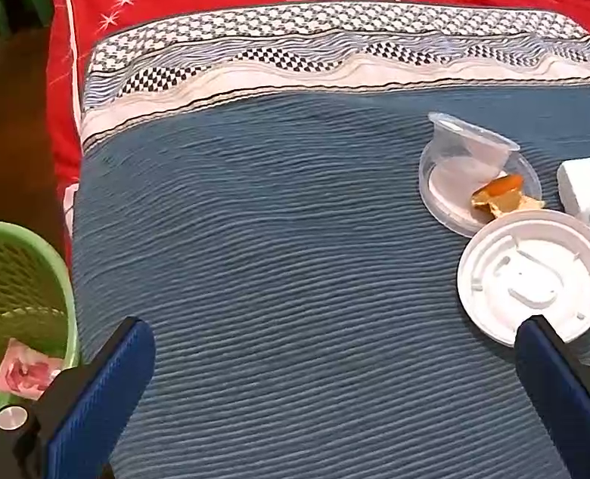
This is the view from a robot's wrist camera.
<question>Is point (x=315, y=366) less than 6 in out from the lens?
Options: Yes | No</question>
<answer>No</answer>
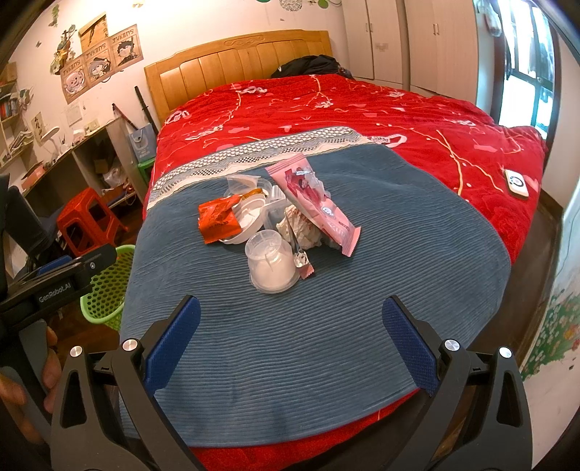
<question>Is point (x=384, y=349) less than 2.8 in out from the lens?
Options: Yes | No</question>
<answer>No</answer>
